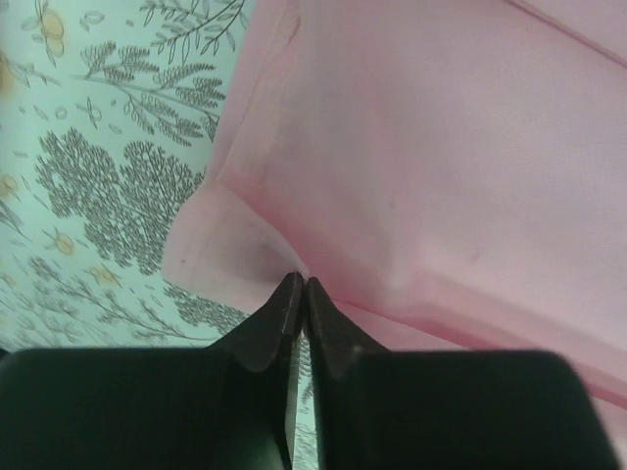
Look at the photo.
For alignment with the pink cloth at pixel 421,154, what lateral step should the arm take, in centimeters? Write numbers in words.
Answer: Right four centimetres
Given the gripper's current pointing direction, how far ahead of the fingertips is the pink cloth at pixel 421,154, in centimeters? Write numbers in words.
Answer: Three centimetres
